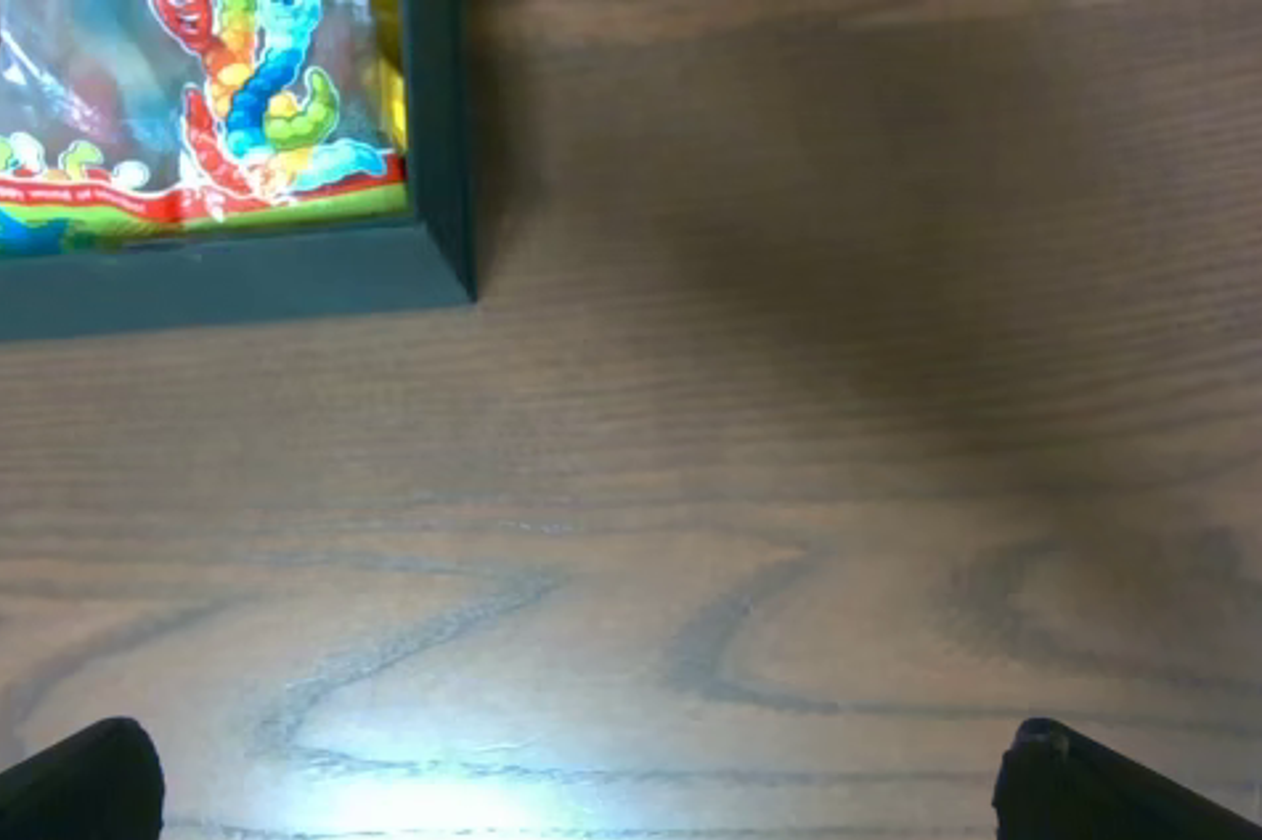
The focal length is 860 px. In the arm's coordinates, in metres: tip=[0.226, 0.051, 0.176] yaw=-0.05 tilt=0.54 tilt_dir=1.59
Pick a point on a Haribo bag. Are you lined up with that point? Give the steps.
Haribo bag: pixel (168, 117)
Where the gripper would land: (601, 642)
Error right in the image ~ -0.112 m
Error up in the image ~ 0.141 m
Image right, in the arm's axes = (cos(yaw), sin(yaw)) = (cos(-0.05), sin(-0.05)) = (0.999, -0.050)
Image up, in the arm's axes = (-sin(yaw), cos(yaw)) = (0.050, 0.999)
Move = error right * image right + error up * image up = -0.112 * (0.999, -0.050) + 0.141 * (0.050, 0.999) = (-0.105, 0.146) m
New position = tip + move = (0.226, 0.051) + (-0.105, 0.146) = (0.121, 0.197) m
Length of the move = sqrt((-0.105)**2 + 0.146**2) = 0.180 m
Lined up (within 0.02 m)? 0.180 >= 0.02, so no
